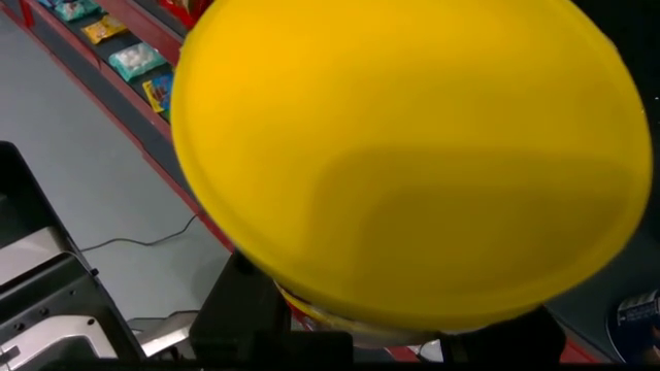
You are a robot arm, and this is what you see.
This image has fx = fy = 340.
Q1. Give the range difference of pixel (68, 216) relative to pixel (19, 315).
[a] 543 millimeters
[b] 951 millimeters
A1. b

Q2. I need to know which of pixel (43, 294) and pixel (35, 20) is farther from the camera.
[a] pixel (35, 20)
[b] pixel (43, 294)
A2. a

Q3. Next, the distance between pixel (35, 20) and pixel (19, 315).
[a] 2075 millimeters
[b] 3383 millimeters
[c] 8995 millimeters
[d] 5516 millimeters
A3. a

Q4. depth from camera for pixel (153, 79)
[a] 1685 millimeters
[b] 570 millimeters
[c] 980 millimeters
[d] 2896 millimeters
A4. c

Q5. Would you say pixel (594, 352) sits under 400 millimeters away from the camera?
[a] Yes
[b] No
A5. a

